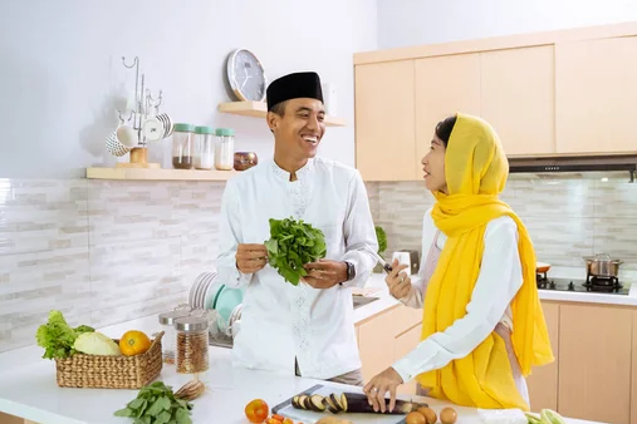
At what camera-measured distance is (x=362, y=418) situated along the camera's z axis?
1.59 m

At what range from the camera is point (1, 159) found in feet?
6.78

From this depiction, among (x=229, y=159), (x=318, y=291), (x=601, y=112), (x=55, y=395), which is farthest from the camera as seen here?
(x=601, y=112)

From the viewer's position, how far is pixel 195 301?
108 inches

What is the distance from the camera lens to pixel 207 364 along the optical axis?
6.77 feet

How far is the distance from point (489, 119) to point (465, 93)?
239 mm

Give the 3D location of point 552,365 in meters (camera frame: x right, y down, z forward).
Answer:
(1.38, 0.91, 3.61)

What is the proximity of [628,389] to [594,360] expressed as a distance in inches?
8.8

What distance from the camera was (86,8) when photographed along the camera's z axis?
91.7 inches

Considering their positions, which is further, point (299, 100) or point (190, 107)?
point (190, 107)

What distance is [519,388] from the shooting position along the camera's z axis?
178cm

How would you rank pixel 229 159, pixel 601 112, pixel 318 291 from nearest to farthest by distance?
pixel 318 291 → pixel 229 159 → pixel 601 112

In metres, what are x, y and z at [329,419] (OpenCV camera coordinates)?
(0.03, 0.50, 1.48)

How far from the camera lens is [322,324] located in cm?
217

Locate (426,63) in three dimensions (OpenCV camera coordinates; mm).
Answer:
(734, -1012, 4152)

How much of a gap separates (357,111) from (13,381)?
3036 mm

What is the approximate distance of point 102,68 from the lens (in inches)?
94.4

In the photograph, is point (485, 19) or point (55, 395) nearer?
point (55, 395)

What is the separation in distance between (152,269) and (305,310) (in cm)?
83

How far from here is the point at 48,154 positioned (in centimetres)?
220

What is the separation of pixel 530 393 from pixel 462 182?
7.92 feet

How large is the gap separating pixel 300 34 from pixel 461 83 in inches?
44.8

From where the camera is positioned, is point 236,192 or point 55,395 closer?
point 55,395
